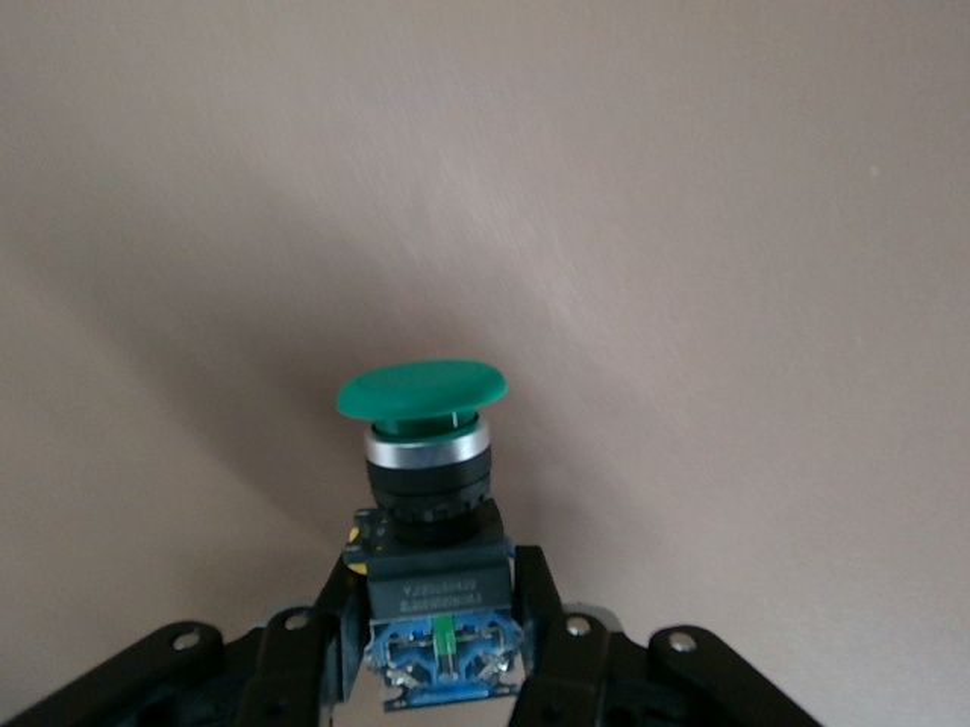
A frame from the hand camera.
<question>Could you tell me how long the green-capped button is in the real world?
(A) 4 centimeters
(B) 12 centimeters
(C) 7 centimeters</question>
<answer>(A) 4 centimeters</answer>
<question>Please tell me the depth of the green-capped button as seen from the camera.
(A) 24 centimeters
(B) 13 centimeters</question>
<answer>(B) 13 centimeters</answer>
